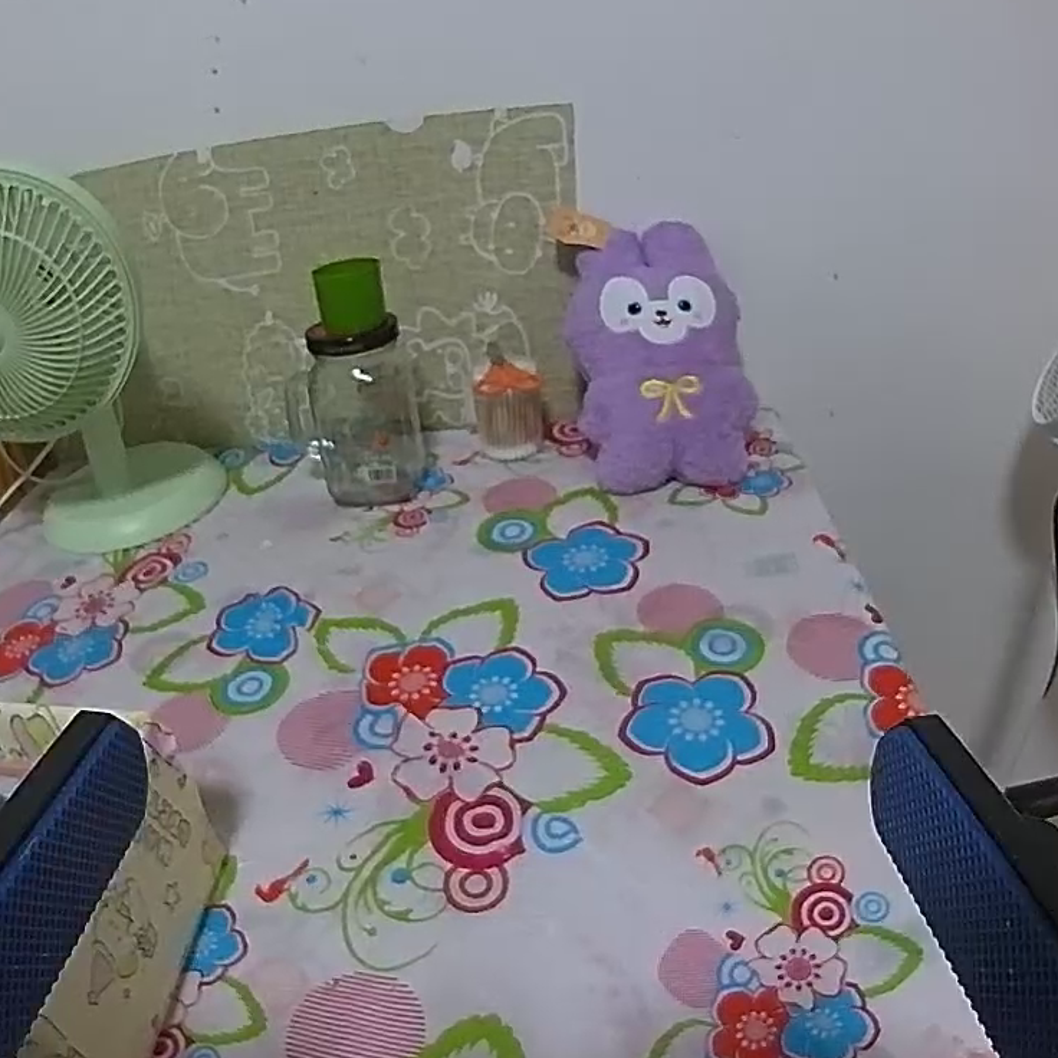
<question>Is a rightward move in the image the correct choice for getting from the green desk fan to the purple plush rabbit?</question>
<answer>Yes</answer>
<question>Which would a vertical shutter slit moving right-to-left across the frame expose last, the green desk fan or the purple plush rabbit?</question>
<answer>The green desk fan</answer>
